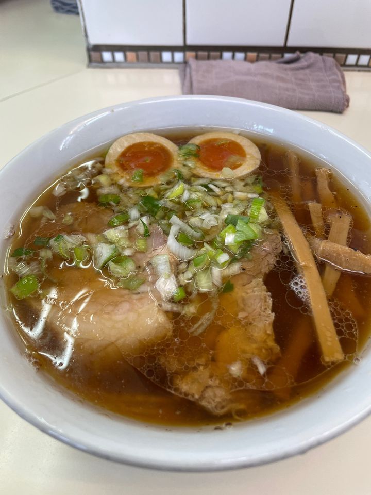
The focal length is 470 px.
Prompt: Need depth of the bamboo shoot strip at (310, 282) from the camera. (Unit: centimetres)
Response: 23.0 centimetres from the camera.

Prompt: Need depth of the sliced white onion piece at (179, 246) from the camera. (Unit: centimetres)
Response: 24.0 centimetres from the camera.

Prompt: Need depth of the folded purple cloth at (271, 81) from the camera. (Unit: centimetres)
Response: 36.3 centimetres from the camera.

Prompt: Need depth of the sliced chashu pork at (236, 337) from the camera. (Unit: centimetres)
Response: 21.6 centimetres from the camera.

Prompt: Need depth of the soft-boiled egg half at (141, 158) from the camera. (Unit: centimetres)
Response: 29.5 centimetres from the camera.

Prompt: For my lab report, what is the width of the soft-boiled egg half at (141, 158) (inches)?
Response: I'd say 1.8 inches.

